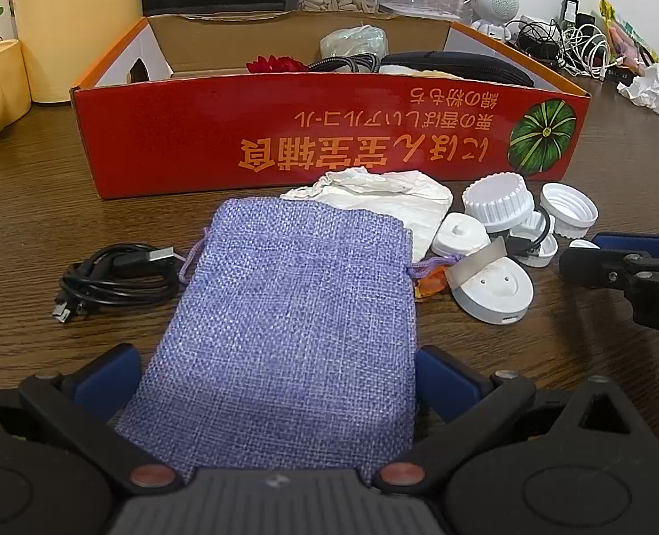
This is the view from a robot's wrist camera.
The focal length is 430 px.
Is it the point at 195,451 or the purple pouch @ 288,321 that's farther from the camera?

the purple pouch @ 288,321

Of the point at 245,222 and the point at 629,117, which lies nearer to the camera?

the point at 245,222

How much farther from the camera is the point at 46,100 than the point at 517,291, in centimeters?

about 15.2cm

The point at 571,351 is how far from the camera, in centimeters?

about 17.4cm

